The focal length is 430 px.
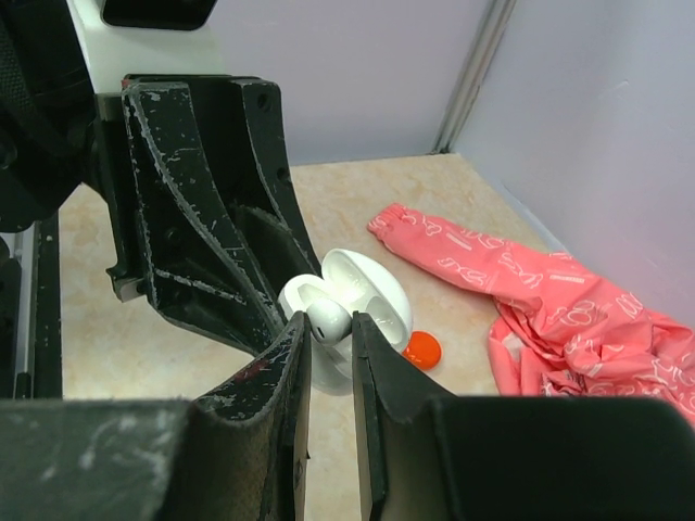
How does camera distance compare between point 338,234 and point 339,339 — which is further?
point 338,234

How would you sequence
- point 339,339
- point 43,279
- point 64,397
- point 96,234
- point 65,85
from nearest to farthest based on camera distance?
point 339,339 → point 65,85 → point 64,397 → point 43,279 → point 96,234

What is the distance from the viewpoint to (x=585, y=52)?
624mm

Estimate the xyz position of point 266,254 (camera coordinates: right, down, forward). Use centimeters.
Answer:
(-3.7, -0.4, 19.5)

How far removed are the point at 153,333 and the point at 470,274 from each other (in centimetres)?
40.3

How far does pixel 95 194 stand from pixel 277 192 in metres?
0.516

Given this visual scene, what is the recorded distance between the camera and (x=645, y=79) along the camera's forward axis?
55.9cm

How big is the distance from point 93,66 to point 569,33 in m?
0.707

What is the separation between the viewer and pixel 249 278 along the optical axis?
0.161 m

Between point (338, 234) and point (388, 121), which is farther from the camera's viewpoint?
point (388, 121)

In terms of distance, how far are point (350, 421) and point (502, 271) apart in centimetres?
29.2

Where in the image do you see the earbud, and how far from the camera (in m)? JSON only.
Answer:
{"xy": [328, 315], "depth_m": 0.148}

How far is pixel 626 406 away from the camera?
0.111ft

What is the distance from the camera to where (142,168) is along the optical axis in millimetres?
162

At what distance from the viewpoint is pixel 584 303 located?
0.499 metres

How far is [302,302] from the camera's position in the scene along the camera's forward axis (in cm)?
16.0

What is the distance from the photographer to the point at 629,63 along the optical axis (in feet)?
1.881

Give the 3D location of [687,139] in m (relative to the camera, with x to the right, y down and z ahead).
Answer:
(0.426, -0.156, 0.527)

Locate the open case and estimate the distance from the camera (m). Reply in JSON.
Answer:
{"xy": [375, 291], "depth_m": 0.158}
